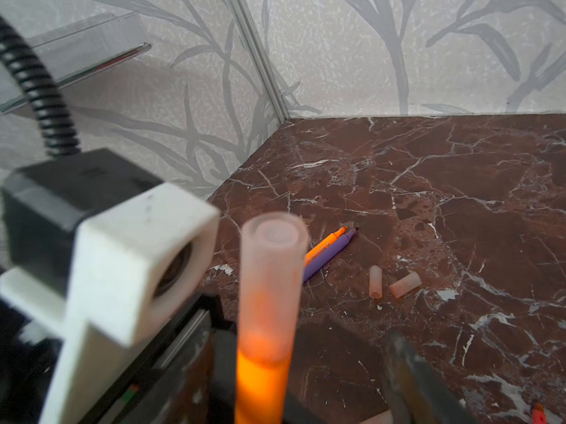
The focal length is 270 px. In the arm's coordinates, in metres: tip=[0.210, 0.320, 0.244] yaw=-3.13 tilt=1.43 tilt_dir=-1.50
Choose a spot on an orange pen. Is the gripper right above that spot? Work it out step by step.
Orange pen: pixel (335, 235)
Where the gripper would land: below the picture
Gap right in the picture ≈ -0.013 m
Gap up in the picture ≈ 0.251 m
Picture right, in the arm's axes = (cos(yaw), sin(yaw)) = (cos(-3.13), sin(-3.13)) = (-1.000, -0.012)
Picture up, in the arm's axes = (-sin(yaw), cos(yaw)) = (0.012, -1.000)
Move = gap right · picture right + gap up · picture up = -0.013 · (-1.000, -0.012) + 0.251 · (0.012, -1.000) = (0.016, -0.251) m
New position = tip + move = (0.210, 0.320) + (0.016, -0.251) = (0.226, 0.069) m
Length of the move = √(0.016² + (-0.251)²) = 0.252 m
Lined up (within 0.02 m)? 0.252 ≥ 0.02, so no
